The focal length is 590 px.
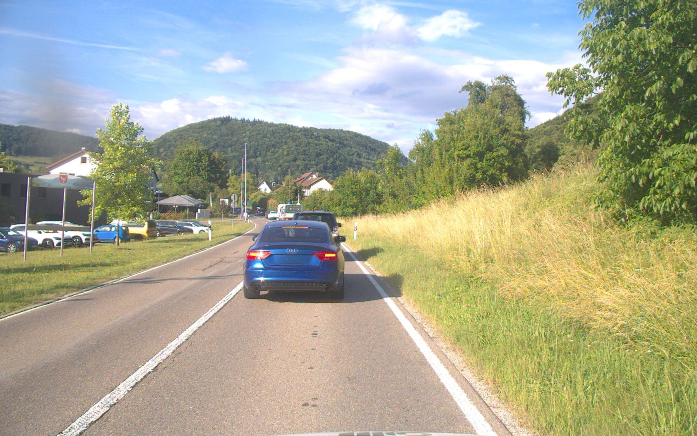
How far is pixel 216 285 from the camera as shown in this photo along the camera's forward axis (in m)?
12.6

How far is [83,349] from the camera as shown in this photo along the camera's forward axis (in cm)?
654

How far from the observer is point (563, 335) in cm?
595

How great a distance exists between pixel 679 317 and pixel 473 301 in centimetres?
336

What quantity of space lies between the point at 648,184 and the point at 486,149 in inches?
1140

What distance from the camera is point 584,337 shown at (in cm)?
640

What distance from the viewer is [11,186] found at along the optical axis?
53.2 metres

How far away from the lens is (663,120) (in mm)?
11054

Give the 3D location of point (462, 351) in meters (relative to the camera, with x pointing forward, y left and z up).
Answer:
(6.76, -1.25, -1.50)

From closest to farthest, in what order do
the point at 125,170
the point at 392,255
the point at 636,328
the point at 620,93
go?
the point at 636,328, the point at 620,93, the point at 392,255, the point at 125,170

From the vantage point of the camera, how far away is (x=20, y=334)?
7293 mm

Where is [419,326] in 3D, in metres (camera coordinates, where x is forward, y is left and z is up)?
(8.14, -0.90, -1.49)

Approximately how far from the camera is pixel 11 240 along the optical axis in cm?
3592

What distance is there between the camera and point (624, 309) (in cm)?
641

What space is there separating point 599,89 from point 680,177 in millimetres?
3642

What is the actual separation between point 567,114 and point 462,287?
20.3 ft

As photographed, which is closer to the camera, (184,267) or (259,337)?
(259,337)

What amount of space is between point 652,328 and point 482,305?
9.40 feet

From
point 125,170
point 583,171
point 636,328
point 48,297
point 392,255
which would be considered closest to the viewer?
point 636,328

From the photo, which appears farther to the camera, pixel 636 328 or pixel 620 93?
pixel 620 93

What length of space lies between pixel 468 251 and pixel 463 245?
1.80ft

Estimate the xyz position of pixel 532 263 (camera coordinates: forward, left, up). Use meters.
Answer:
(10.58, -3.22, -0.84)
